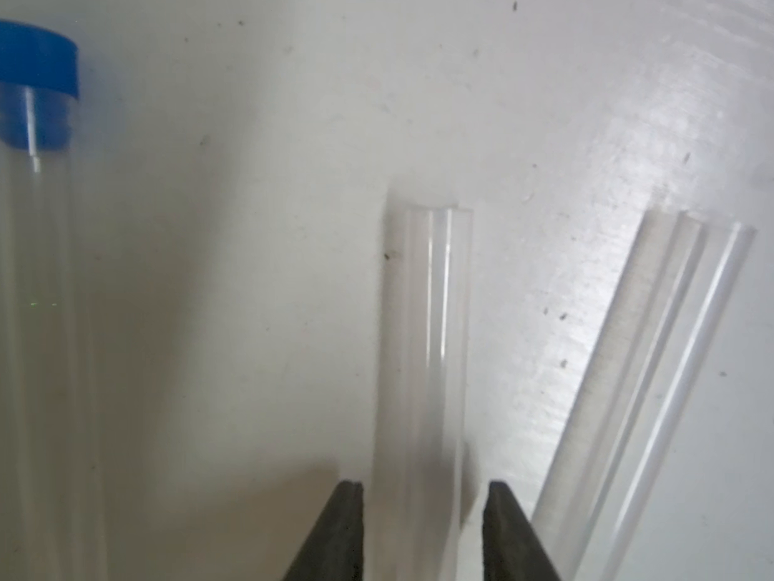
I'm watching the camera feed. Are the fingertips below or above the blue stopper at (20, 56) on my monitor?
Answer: Below
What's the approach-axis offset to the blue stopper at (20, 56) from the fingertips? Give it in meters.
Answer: 0.027 meters
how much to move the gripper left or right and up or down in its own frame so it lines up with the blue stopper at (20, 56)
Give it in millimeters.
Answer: Left: 78 millimeters, then up: 85 millimeters
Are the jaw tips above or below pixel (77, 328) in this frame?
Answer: Below
